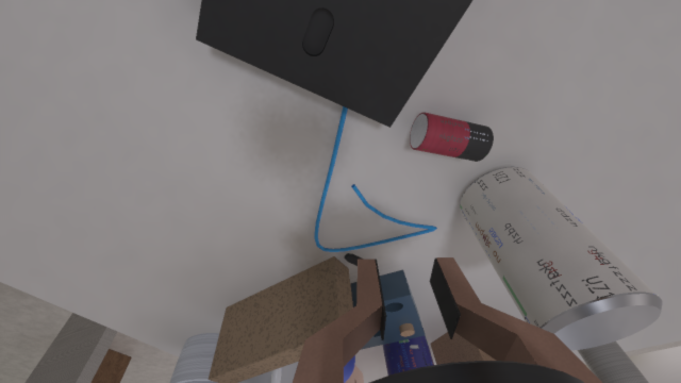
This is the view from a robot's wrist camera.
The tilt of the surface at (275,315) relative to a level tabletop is 90°.
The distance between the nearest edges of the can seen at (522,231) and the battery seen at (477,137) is 33 mm.
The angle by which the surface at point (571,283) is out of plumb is 0°.
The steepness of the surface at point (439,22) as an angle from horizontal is 0°.
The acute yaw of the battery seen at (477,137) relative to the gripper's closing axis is 15°.
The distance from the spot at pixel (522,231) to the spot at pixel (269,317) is 246 mm.
